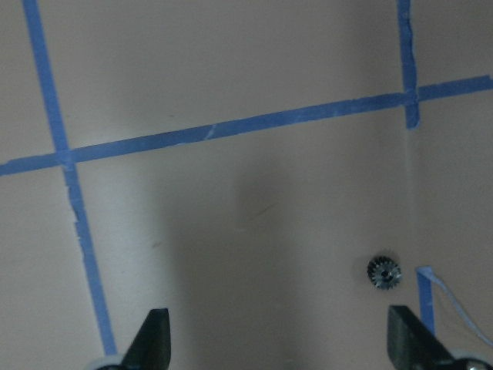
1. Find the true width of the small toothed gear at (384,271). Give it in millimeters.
26
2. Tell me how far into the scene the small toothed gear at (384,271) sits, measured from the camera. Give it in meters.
0.261
